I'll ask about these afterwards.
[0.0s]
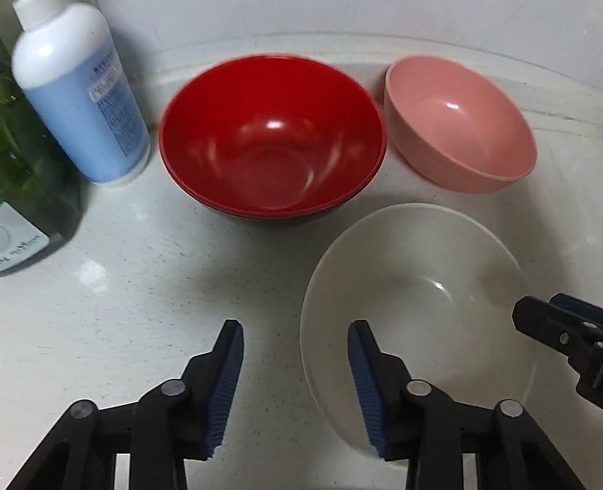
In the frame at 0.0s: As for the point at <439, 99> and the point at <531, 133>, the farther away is the point at <439, 99>.
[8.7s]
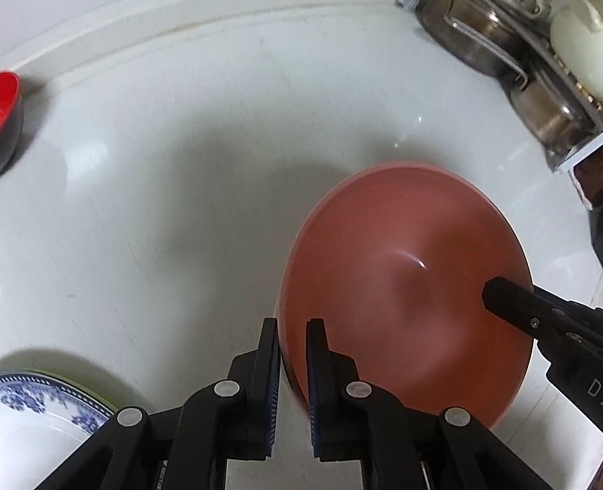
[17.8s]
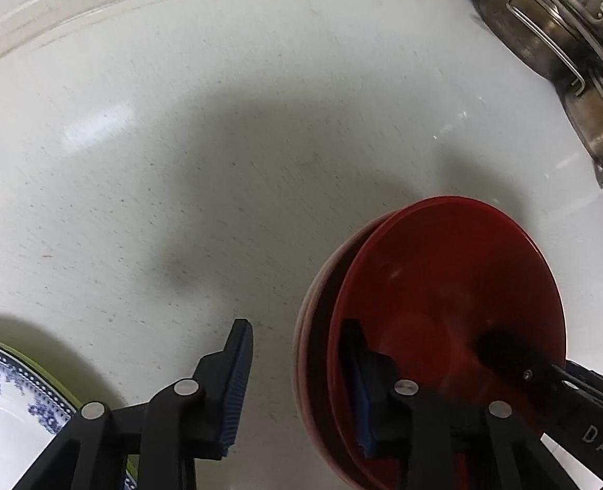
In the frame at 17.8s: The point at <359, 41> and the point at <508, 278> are 23.6 centimetres apart.
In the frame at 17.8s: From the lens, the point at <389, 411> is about 7.2 centimetres away.
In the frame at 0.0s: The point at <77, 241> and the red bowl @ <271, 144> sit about 15.3 centimetres from each other.
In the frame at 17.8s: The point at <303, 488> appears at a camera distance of 14.0 centimetres.
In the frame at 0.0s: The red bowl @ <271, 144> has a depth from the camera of 20.4 centimetres.
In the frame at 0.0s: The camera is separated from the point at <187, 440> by 6.3 centimetres.
